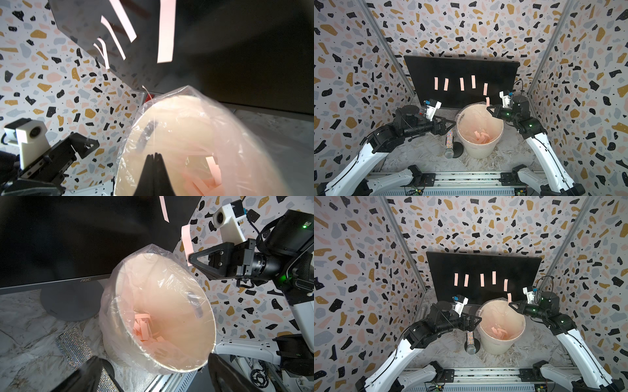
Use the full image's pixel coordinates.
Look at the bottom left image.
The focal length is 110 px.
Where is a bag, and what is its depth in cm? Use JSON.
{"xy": [109, 315], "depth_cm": 17.0}
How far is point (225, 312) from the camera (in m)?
0.711
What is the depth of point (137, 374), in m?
0.408
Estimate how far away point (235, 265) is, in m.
0.213
